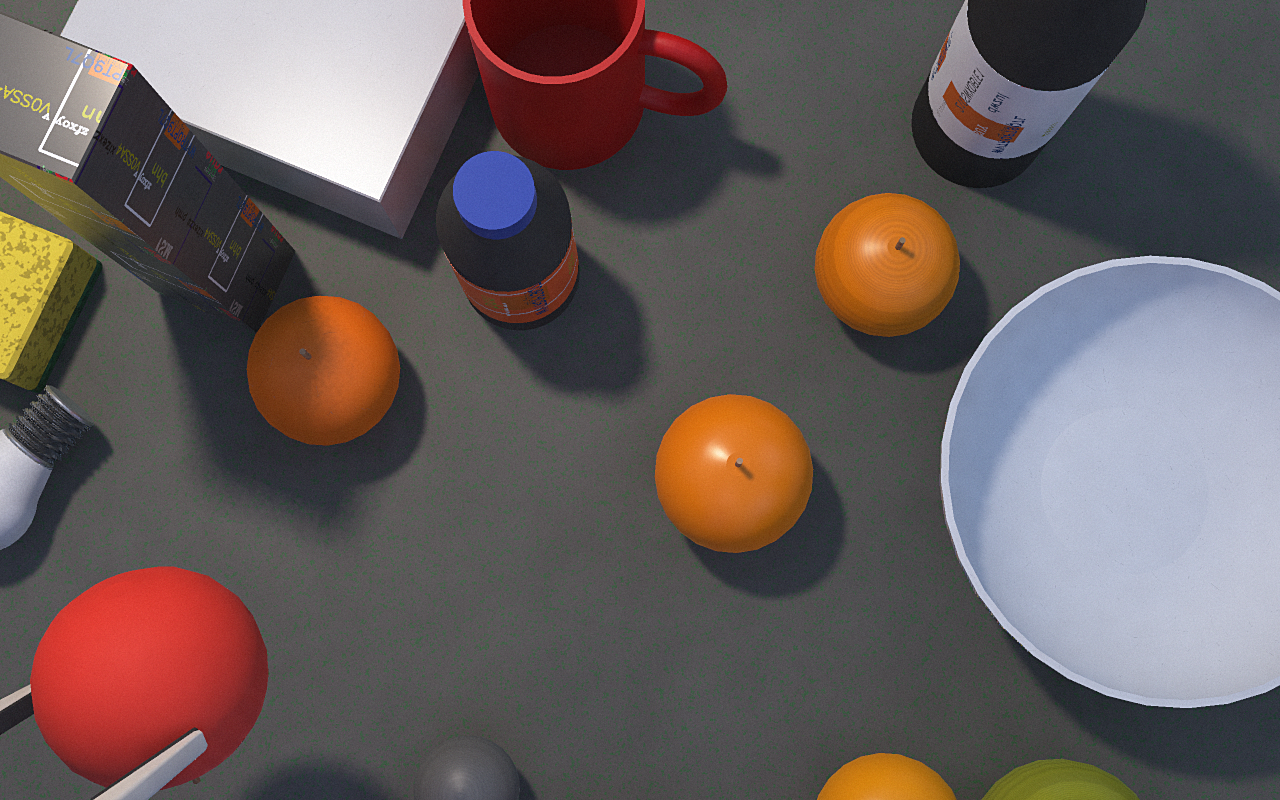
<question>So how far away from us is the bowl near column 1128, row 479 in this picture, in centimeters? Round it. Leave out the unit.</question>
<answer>63</answer>
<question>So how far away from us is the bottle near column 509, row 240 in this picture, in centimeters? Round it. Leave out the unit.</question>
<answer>54</answer>
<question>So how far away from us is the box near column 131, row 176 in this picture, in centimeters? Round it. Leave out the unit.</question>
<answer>47</answer>
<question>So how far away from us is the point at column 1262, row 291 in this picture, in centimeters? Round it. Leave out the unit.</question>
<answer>59</answer>
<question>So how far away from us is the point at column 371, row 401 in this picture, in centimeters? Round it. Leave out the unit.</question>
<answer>59</answer>
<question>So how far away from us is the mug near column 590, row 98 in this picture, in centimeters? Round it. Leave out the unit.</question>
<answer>58</answer>
